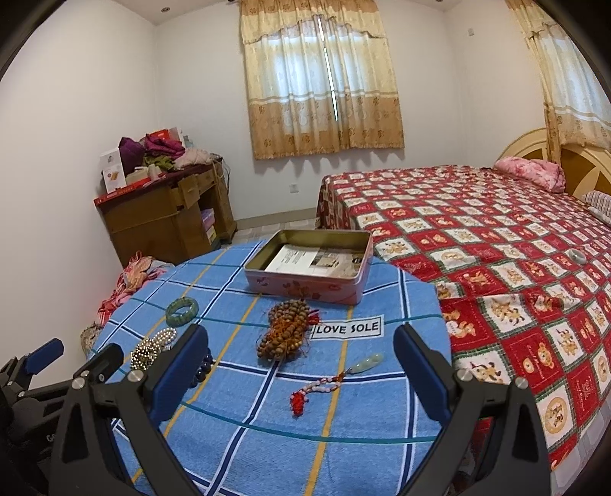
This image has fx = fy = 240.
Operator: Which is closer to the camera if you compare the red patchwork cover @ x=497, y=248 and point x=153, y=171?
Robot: The red patchwork cover @ x=497, y=248 sits closer.
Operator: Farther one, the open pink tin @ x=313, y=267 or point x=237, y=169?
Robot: Point x=237, y=169, by depth.
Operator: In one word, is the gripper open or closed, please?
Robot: Open
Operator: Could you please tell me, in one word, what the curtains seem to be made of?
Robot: Fabric
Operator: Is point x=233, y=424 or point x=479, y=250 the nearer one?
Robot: That's point x=233, y=424.
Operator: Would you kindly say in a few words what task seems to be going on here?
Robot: Sorting beaded jewellery
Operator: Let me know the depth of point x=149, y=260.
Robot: Roughly 119.8 centimetres from the viewpoint.
